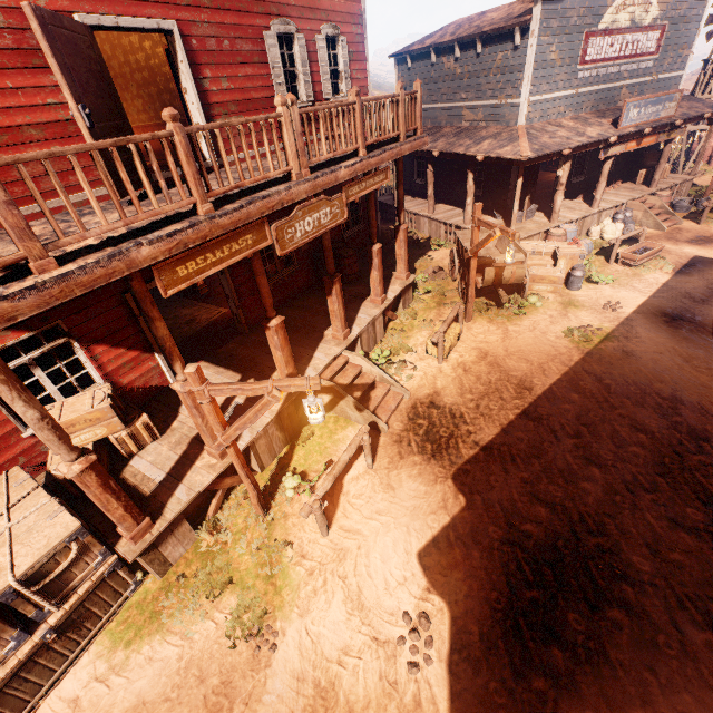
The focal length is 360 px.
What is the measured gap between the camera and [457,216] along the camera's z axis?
15.8 metres

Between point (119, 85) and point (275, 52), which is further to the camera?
point (119, 85)

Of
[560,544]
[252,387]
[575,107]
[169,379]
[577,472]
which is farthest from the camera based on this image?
[575,107]

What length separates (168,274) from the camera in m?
4.27

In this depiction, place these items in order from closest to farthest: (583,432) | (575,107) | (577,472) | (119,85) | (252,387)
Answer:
(252,387)
(577,472)
(583,432)
(119,85)
(575,107)

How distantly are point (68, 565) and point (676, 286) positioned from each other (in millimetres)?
15921

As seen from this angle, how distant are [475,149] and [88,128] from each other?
12.0m

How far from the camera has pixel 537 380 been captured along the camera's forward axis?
8.46 meters

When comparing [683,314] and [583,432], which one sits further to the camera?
[683,314]

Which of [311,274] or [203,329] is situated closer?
[203,329]

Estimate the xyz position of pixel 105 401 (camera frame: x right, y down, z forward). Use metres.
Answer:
(-4.24, 0.76, 6.02)

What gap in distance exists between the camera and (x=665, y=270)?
1191 centimetres

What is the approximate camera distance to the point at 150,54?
8.45 meters

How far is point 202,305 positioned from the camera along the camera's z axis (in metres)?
11.4

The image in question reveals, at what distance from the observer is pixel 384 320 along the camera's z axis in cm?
1070

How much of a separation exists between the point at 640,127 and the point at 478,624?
55.4ft

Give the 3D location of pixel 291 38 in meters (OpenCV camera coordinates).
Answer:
(-1.62, -7.92, 8.88)

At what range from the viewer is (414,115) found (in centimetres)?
884

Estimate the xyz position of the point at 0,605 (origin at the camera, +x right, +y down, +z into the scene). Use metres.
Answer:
(-4.61, 3.22, 4.62)

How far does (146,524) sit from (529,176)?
51.0 feet

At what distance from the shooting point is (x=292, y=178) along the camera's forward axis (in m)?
5.77

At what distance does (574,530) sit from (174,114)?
7921 millimetres

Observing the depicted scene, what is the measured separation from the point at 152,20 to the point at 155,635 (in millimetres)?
9877
